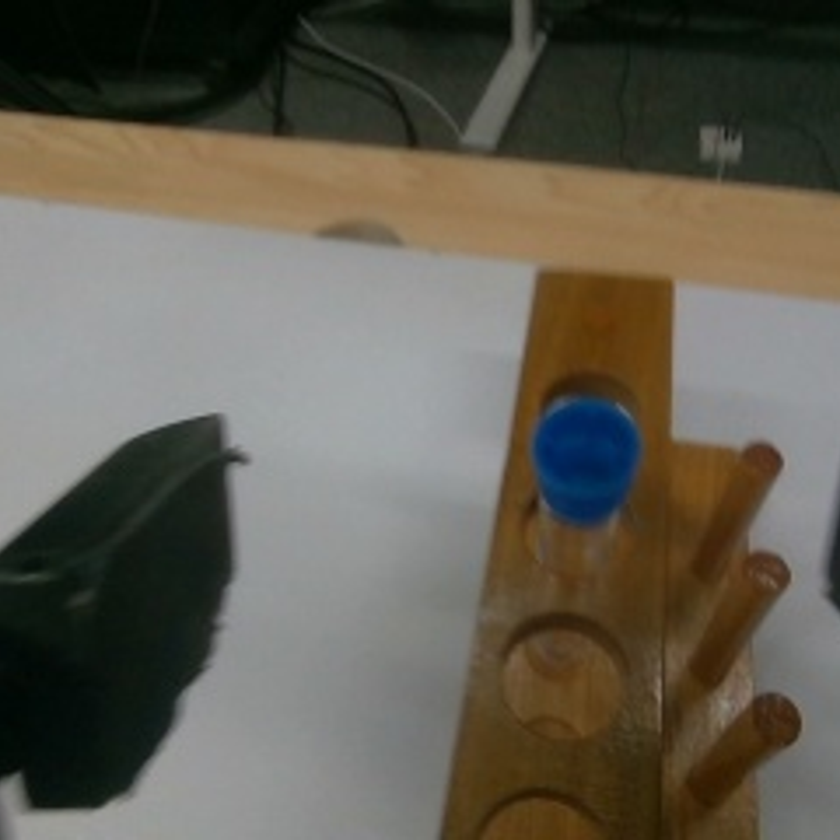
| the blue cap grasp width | 0.015 metres. |
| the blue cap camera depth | 0.117 metres. |
